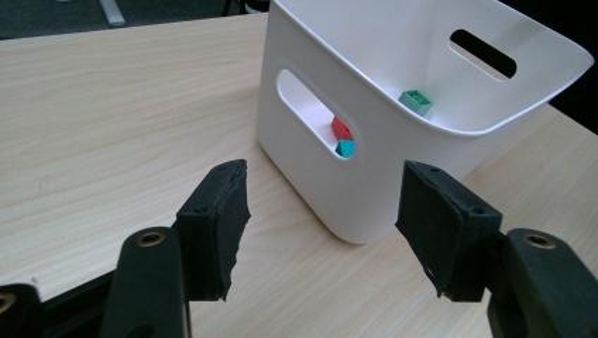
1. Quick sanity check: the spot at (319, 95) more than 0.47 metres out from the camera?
no
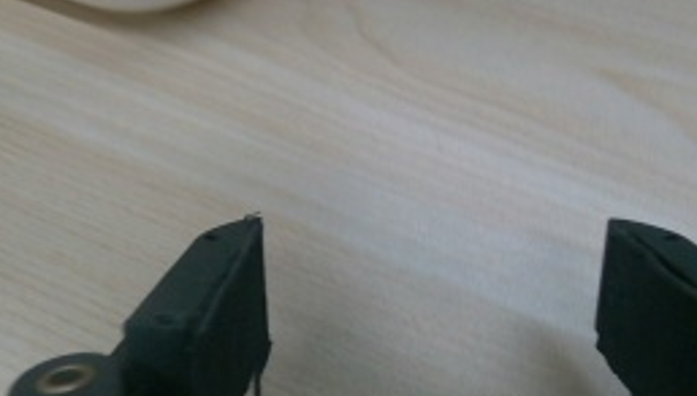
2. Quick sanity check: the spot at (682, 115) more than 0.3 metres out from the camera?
no
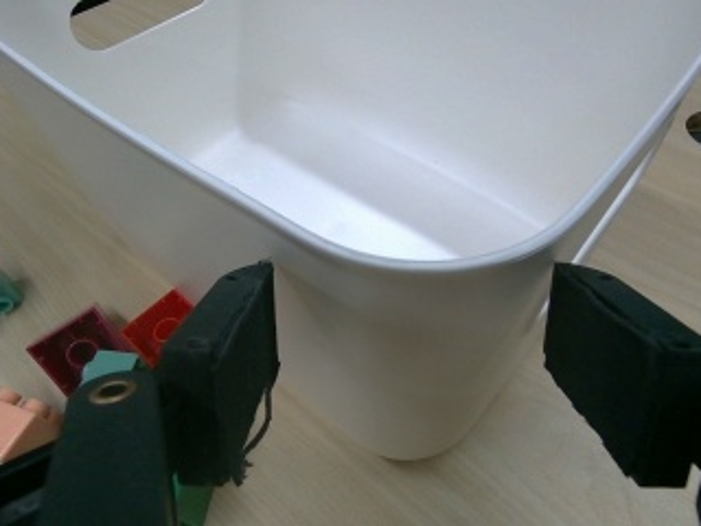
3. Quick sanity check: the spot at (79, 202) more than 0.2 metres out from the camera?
yes
